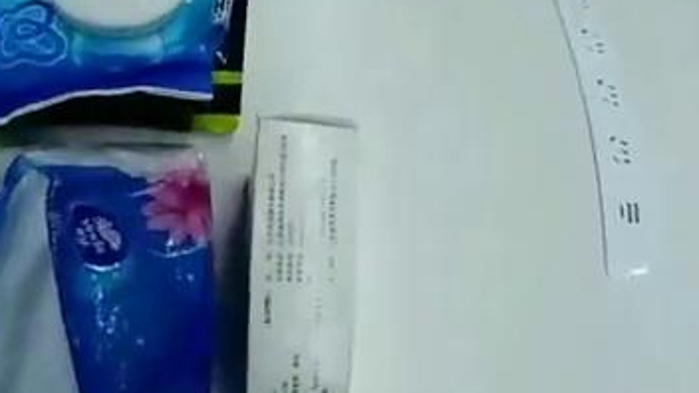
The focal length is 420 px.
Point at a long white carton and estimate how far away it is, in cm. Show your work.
Location: (304, 159)
Opposite edges: (248, 324), (352, 327)
Size in the image = √((352 - 248)² + (327 - 324)²) = 104 px
True size ≈ 2.7 cm
Distance from the camera = focal length × true size / size in the image = 420 × 2.7 / 104 = 10.9 cm
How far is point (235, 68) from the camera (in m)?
0.166
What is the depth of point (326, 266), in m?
0.108
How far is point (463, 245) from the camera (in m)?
0.183
